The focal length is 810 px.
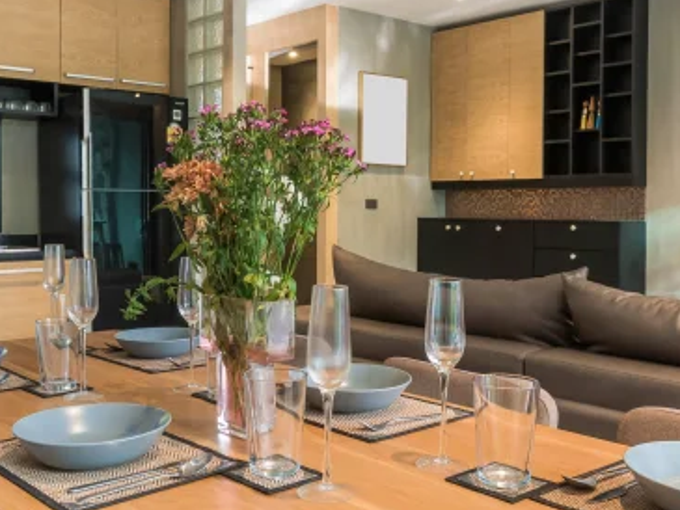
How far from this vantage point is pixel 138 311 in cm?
144

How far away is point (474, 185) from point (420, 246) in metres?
0.67

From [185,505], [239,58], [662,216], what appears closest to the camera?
[185,505]

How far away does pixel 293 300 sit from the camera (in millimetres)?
1290

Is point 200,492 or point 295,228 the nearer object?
point 200,492

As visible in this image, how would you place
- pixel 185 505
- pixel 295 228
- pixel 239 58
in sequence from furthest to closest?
pixel 239 58
pixel 295 228
pixel 185 505

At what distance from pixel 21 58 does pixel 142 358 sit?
2974 millimetres

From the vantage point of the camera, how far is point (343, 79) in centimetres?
608

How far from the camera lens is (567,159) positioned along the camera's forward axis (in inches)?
232

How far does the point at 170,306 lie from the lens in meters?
4.87

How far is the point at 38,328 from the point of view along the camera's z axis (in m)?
1.61

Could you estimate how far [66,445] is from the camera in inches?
44.5

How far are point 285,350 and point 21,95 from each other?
12.8 ft

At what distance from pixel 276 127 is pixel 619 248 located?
4.56 metres

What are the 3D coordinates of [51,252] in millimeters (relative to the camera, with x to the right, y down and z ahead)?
(-630, -6, 1757)

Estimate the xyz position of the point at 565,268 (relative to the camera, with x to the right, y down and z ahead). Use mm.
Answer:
(1566, 98, 5659)

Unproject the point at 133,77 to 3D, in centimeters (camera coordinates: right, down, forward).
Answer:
(-124, -106, 483)

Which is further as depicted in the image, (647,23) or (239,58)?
(647,23)

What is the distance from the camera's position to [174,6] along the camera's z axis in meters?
5.02

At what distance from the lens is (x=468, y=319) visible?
2.56 m

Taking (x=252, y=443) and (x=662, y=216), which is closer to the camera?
(x=252, y=443)

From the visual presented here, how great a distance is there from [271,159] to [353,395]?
0.51 metres

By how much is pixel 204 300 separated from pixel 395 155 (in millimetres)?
5243
